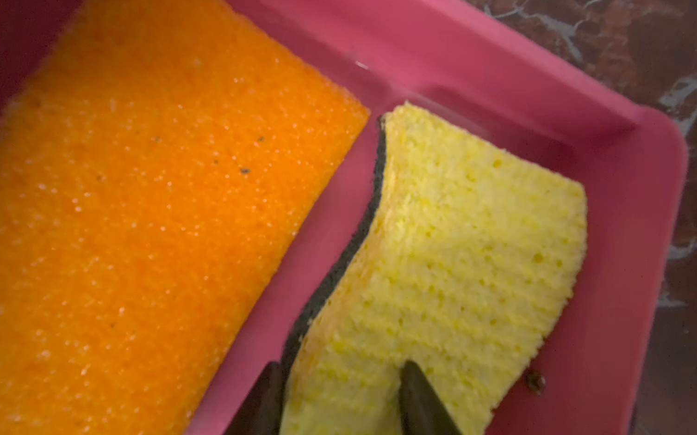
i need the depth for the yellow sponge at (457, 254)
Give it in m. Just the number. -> 0.093
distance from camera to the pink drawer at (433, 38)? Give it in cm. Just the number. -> 8.9
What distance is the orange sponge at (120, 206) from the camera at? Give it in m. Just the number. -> 0.091
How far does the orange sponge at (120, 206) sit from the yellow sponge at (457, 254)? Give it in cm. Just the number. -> 10.1
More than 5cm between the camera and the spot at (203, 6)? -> Yes
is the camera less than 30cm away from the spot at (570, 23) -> Yes
